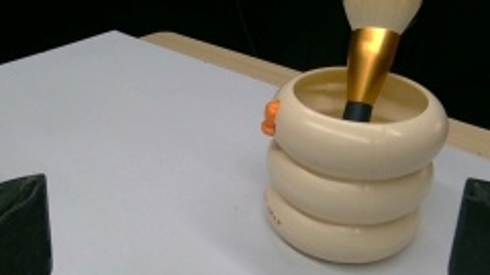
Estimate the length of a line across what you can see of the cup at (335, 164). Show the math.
Actual size ≈ 9.4 cm
Edges: (268, 156), (431, 176)
Size in pixels = sqrt((431 - 268)^2 + (176 - 156)^2) = 164 px
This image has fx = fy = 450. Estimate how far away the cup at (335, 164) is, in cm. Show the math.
Distance = focal length * actual size / size in pixels = 450 * 9.4 / 164 = 25.8 cm
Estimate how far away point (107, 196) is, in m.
0.348
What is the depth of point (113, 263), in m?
0.289
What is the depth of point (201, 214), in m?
0.325
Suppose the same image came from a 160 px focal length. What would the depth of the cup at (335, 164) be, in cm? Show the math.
Distance = focal length * actual size / size in pixels = 160 * 9.4 / 164 = 9.2 cm
